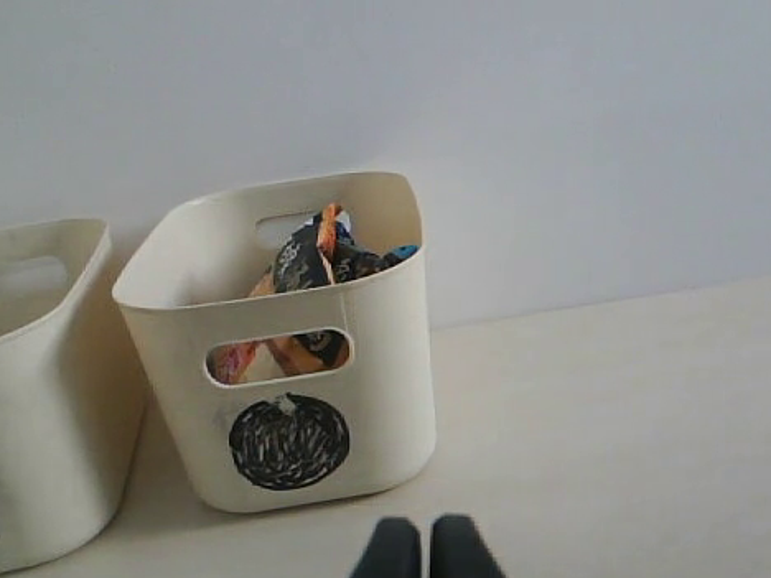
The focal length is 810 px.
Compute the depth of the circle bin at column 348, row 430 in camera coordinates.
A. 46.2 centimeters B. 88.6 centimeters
A.
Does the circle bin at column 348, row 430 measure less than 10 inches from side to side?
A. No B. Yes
B.
